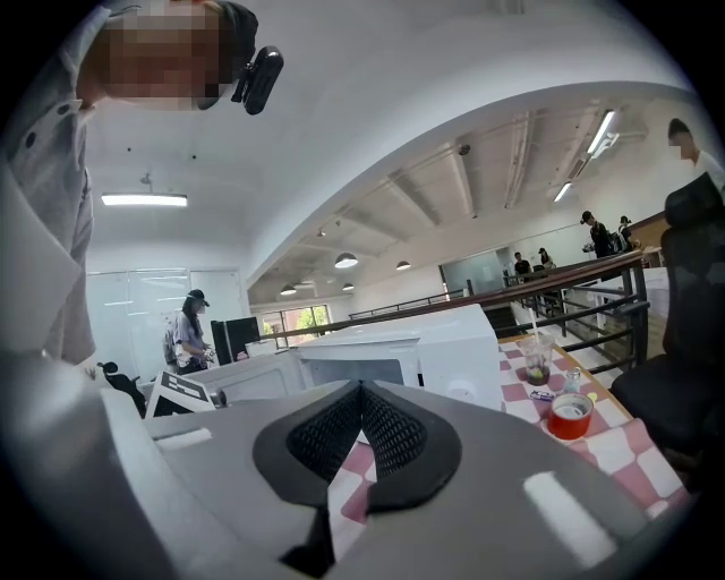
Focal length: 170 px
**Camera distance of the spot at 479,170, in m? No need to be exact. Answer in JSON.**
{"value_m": 3.3}

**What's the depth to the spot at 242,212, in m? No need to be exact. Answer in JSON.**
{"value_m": 3.3}

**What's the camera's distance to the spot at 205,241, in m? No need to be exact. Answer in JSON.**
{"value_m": 2.8}

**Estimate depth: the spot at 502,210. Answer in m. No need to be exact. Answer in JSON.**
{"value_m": 4.7}

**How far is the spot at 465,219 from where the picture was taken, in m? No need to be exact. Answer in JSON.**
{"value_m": 5.5}

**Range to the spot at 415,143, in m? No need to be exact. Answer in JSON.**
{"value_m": 1.1}

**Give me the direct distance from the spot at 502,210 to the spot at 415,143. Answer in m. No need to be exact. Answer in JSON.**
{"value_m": 6.0}

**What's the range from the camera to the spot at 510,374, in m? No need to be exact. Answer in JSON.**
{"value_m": 0.5}

